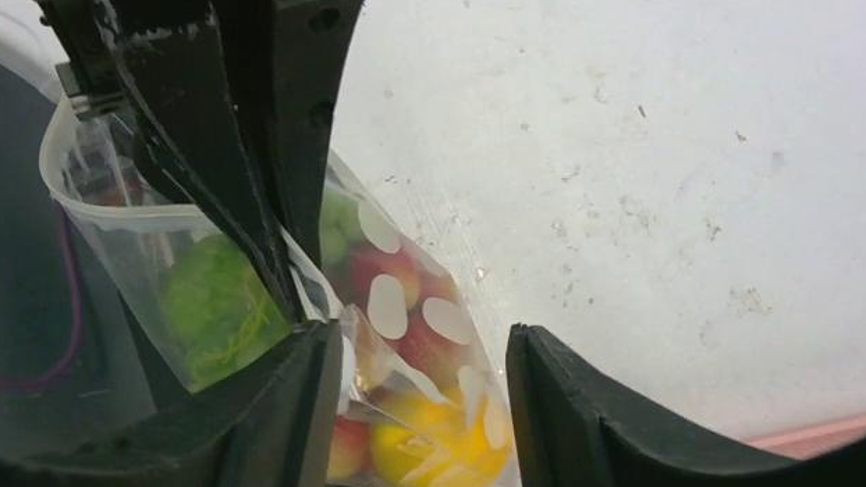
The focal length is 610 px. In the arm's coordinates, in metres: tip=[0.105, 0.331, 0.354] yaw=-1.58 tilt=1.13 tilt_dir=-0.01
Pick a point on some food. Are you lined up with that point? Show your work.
Food: pixel (440, 458)
Going straight down, the gripper lands at: (422, 369)
Gap right in the image ≈ 0.008 m
Gap up in the image ≈ -0.039 m
Image right, in the arm's axes = (cos(yaw), sin(yaw)) = (cos(-1.58), sin(-1.58)) = (-0.009, -1.000)
Image up, in the arm's axes = (-sin(yaw), cos(yaw)) = (1.000, -0.009)
Move = gap right · image right + gap up · image up = 0.008 · (-0.009, -1.000) + (-0.039) · (1.000, -0.009) = (-0.039, -0.008) m
Goal = tip + move = (0.105, 0.331) + (-0.039, -0.008) = (0.066, 0.323) m
Distance to move = √((-0.039)² + (-0.008)²) = 0.040 m
Lined up (within 0.02 m)? 0.040 ≥ 0.02, so no
